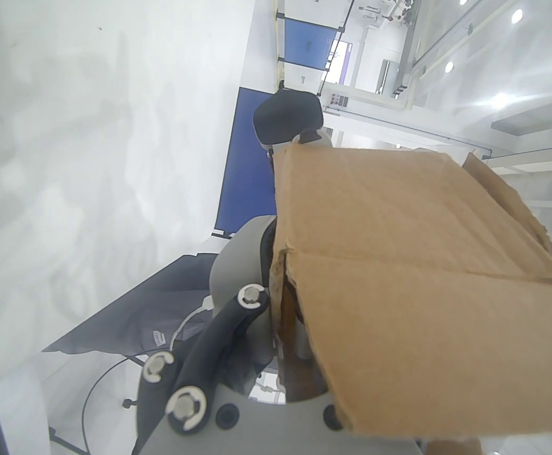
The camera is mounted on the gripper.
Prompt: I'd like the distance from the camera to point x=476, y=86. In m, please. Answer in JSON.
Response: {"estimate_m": 4.669}

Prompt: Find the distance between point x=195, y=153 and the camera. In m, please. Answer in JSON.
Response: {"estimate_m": 0.417}

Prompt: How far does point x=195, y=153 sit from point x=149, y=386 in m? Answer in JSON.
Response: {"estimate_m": 0.396}

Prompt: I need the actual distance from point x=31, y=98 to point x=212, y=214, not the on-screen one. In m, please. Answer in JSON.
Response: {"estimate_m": 0.460}

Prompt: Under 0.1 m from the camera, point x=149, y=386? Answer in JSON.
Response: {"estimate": true}

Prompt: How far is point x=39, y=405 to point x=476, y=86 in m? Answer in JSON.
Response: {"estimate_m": 6.807}

